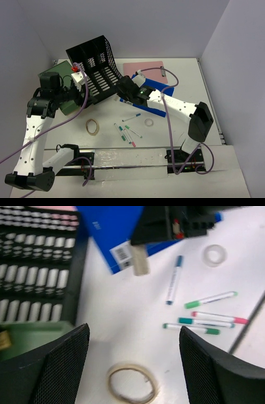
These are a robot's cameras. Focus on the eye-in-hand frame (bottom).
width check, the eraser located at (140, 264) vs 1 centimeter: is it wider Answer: yes
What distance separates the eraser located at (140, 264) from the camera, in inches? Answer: 11.6 inches
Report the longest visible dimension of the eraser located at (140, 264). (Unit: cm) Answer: 4.2 centimeters
